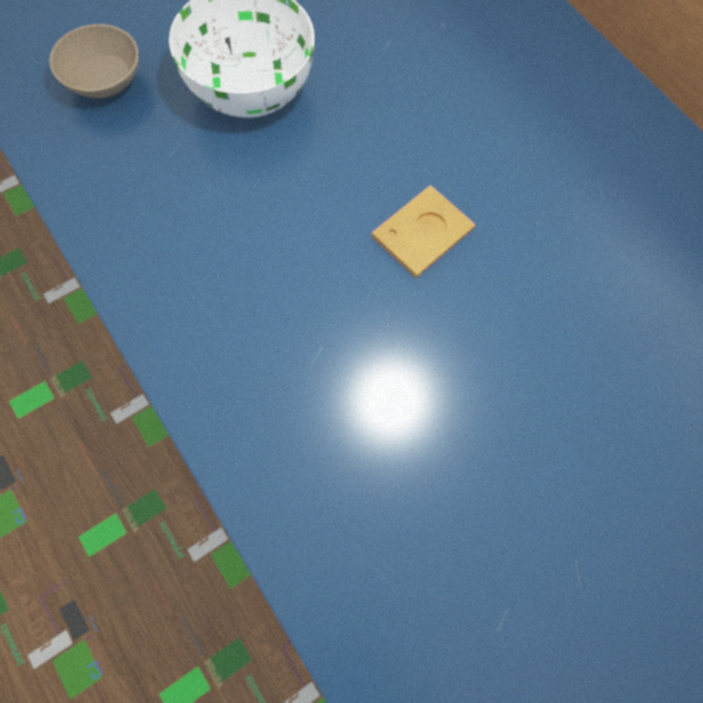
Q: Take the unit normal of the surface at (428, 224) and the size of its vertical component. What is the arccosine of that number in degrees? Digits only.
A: 0
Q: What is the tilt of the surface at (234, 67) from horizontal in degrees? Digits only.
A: 0
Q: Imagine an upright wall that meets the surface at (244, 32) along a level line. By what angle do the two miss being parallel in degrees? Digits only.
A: 34
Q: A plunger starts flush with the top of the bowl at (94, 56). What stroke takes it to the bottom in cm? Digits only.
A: 2.6
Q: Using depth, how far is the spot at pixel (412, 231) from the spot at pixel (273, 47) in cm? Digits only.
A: 28.2
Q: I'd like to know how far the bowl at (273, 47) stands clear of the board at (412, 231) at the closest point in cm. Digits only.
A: 16.7
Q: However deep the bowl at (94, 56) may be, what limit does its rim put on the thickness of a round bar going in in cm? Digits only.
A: 8.9
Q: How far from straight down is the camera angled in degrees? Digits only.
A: 21
